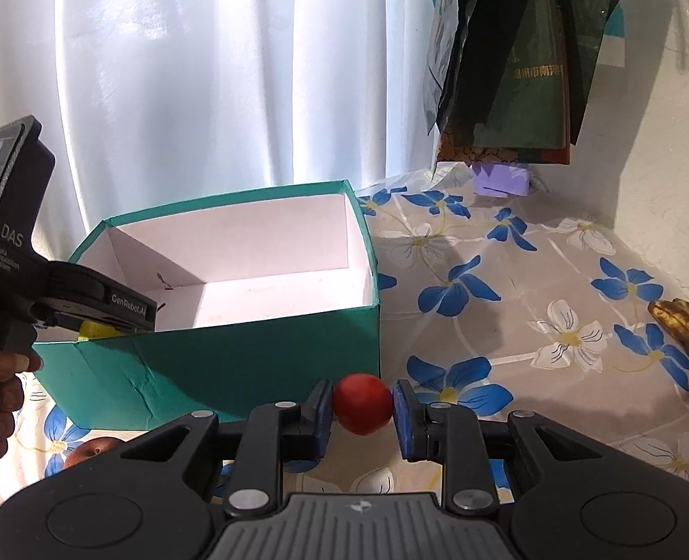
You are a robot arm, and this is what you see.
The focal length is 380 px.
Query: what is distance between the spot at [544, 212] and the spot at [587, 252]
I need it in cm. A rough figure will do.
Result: 11 cm.
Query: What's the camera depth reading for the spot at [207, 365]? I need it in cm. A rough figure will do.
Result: 23 cm.
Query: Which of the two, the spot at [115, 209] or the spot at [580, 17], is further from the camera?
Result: The spot at [115, 209].
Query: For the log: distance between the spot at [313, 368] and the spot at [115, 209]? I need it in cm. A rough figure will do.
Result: 44 cm.
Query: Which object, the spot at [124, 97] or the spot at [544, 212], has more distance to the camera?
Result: The spot at [544, 212].
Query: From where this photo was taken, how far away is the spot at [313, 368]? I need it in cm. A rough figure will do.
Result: 24 cm.
